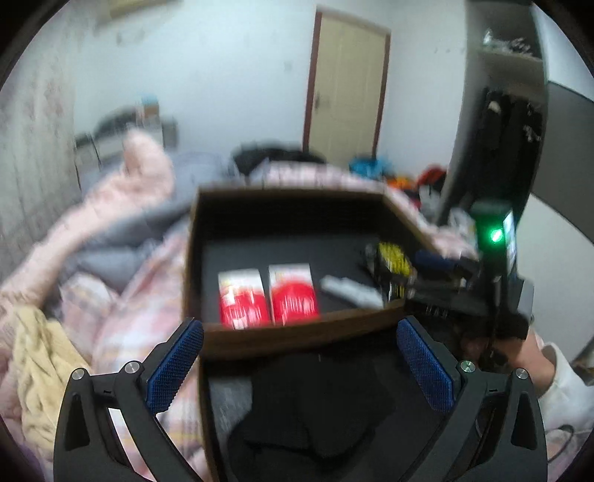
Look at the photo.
Of pixel <266, 179> and pixel <475, 317>, the more remote from the camera is pixel <266, 179>.
Of pixel <227, 241> and pixel <398, 80>, the more remote from the camera is pixel <398, 80>.
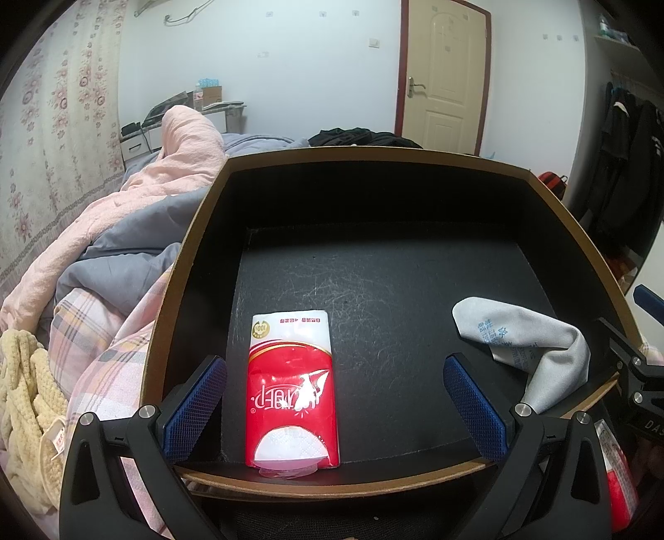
Of pixel <352, 177> and pixel <287, 72>, the more remote from the camera is pixel <287, 72>.
Of pixel <295, 97> and pixel <296, 258>, the more remote from the camera is pixel <295, 97>.
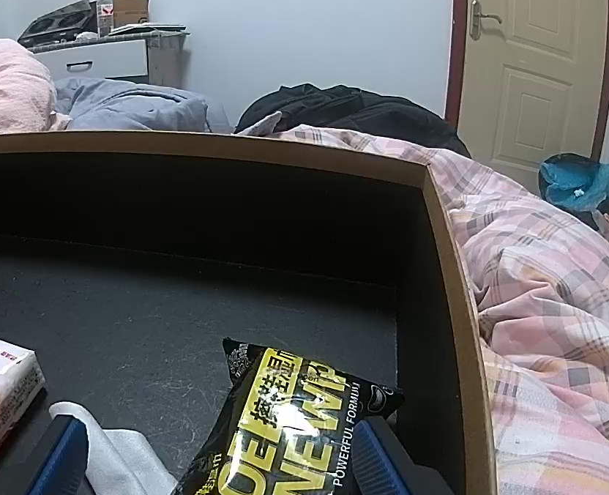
Of pixel <143, 37> and pixel <57, 370>, the more remote from the camera is pixel <143, 37>.
Of pixel <206, 142> and pixel <501, 140>, the more remote from the camera is pixel <501, 140>.
